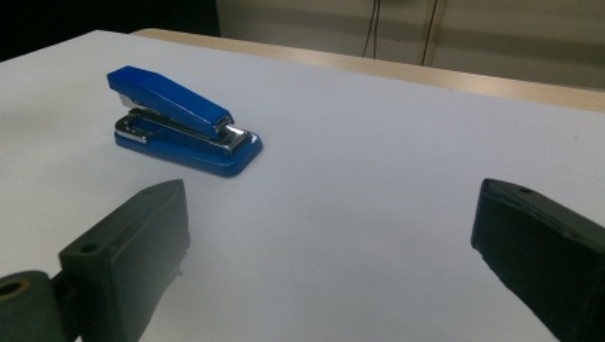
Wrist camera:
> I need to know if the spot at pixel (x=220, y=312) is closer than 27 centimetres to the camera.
Yep.
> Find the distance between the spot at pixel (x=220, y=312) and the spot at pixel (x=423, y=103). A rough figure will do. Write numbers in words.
Twenty-six centimetres.
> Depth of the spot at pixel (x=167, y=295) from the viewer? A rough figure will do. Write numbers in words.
Seventeen centimetres.
